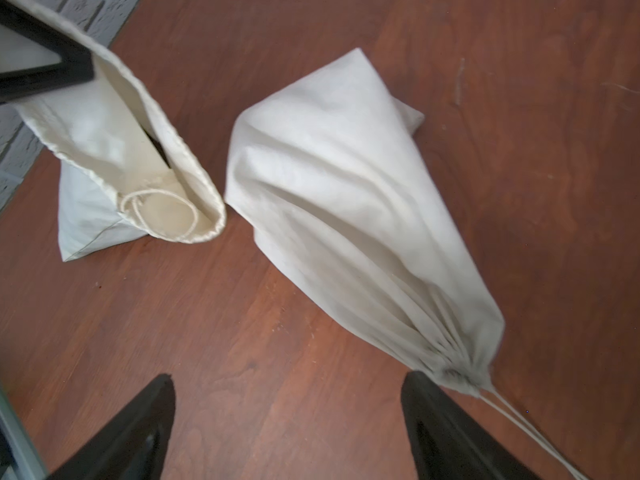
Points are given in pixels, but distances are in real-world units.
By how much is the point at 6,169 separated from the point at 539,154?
2.649 feet

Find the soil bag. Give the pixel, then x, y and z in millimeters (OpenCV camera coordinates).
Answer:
(336, 186), at (10, -34, 186)

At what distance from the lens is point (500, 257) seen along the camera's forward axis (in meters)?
0.227

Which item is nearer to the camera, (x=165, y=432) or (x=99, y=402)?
(x=165, y=432)

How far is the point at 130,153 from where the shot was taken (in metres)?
0.162

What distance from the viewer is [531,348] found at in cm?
20.7

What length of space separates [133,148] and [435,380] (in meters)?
0.240

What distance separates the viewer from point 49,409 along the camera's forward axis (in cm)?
27.7

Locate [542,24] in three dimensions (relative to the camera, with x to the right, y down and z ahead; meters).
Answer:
(0.210, -0.192, 0.279)

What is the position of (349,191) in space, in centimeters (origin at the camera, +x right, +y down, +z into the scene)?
(1.9, -3.1, 18.6)

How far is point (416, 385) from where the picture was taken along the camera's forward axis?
0.302 ft

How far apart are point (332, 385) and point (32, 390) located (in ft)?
1.202

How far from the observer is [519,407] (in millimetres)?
198

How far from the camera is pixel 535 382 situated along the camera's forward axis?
0.201m

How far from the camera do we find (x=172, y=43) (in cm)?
42.5

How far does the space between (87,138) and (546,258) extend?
0.324m

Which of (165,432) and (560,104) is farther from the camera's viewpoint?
(560,104)

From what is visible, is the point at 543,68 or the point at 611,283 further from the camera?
the point at 543,68
